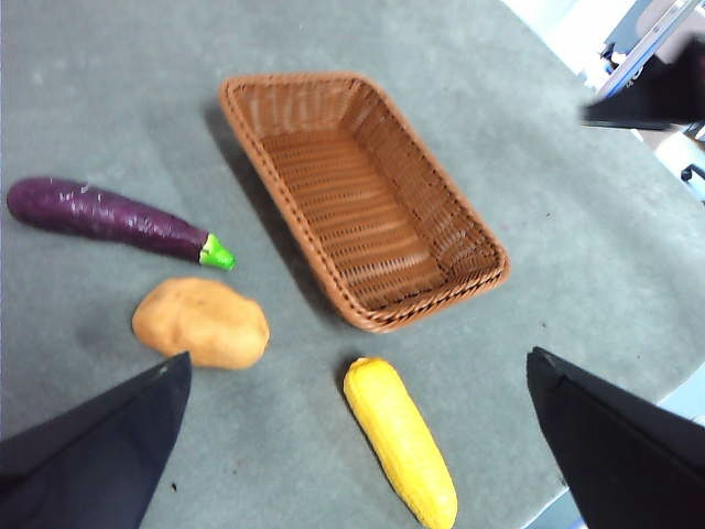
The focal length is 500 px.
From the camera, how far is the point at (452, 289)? 43.6cm
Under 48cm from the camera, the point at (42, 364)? yes
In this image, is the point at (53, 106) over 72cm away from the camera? no
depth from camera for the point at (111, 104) 50.0cm
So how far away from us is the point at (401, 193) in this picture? 56.4cm
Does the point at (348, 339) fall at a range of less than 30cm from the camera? no
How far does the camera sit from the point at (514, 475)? 42.6cm
